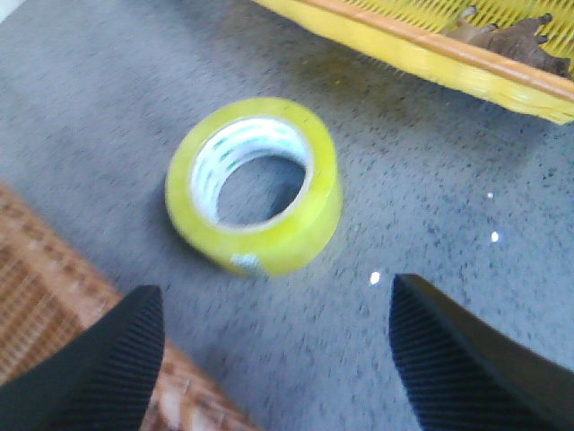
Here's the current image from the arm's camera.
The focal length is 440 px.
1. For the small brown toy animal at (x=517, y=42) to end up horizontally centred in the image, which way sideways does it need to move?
Left.
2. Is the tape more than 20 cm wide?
No.
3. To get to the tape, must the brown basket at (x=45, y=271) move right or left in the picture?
Right.
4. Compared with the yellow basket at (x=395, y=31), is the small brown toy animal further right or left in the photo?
Right.
